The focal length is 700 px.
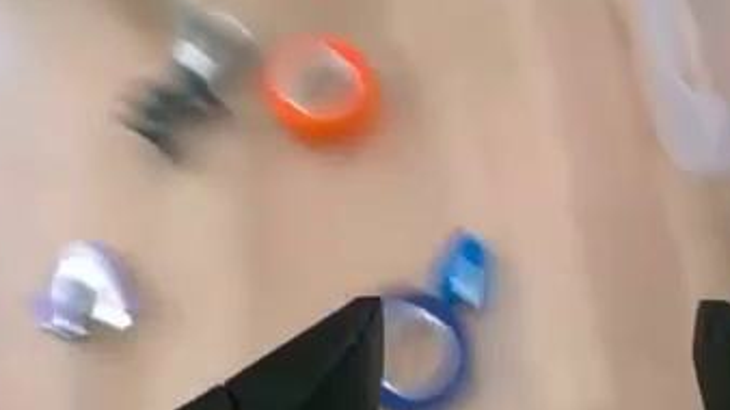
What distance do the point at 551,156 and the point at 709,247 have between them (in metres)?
0.101

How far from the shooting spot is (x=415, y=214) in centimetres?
40.0

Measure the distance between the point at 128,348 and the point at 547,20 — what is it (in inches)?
12.28

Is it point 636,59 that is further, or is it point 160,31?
point 160,31

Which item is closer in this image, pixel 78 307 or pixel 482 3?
pixel 78 307

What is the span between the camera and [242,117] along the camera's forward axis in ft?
1.490

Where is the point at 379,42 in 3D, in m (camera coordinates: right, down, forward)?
(0.011, -0.105, 0.457)

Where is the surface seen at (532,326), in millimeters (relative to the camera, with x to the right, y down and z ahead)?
(88, 64, 358)

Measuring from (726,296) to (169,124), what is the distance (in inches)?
13.29

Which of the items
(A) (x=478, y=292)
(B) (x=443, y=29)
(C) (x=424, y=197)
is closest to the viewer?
(A) (x=478, y=292)

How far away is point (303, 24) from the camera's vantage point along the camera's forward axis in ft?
1.560

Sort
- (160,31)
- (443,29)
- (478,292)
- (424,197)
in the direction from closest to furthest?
(478,292) < (424,197) < (443,29) < (160,31)

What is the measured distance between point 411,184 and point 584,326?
12.7 centimetres

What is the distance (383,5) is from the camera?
46.8cm

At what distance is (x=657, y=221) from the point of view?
1.199 ft

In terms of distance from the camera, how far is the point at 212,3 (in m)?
0.500

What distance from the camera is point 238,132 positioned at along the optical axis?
1.477ft

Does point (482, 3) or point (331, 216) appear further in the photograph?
point (482, 3)

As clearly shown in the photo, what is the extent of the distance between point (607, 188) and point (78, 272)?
0.301 m

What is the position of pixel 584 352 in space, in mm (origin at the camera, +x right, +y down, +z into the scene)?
(112, 76, 347)

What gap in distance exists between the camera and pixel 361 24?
46.5 centimetres

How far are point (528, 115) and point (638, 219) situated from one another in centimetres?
9.1

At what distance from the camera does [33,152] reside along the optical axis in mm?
477
